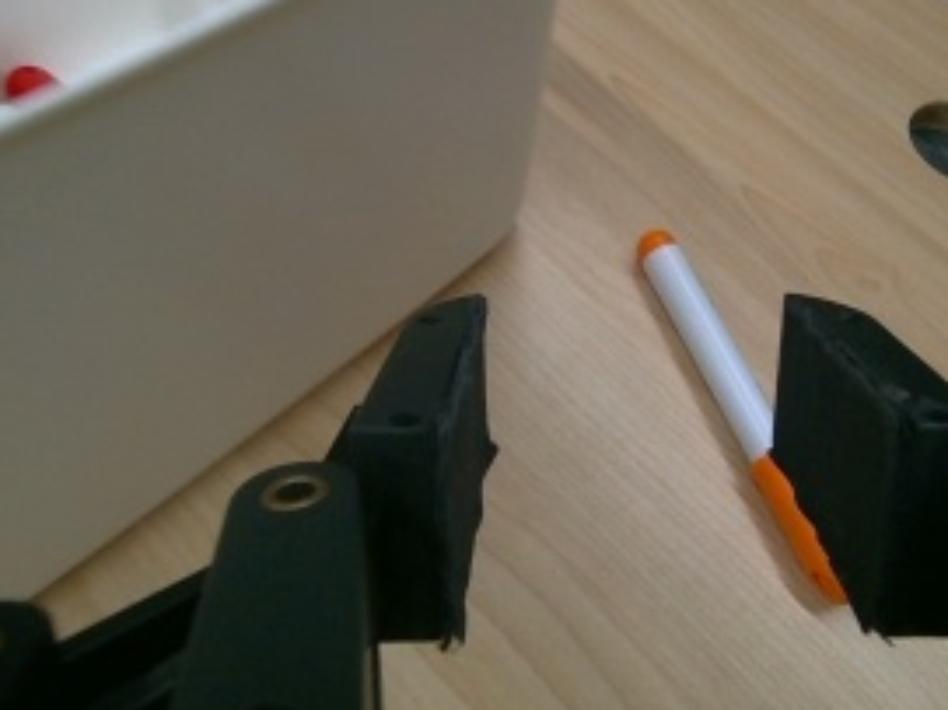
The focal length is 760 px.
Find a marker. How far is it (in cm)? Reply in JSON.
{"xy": [659, 257], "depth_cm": 26.7}
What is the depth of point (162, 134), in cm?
11.8
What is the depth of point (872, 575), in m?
0.076
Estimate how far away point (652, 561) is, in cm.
22.8
